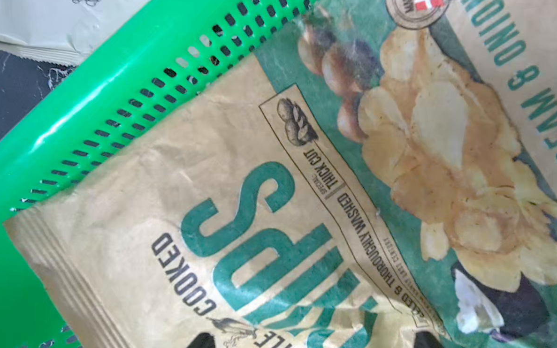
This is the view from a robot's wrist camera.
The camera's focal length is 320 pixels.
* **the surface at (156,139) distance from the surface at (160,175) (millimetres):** 18
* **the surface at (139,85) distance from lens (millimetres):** 155
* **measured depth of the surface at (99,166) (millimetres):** 173
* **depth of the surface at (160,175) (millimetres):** 168
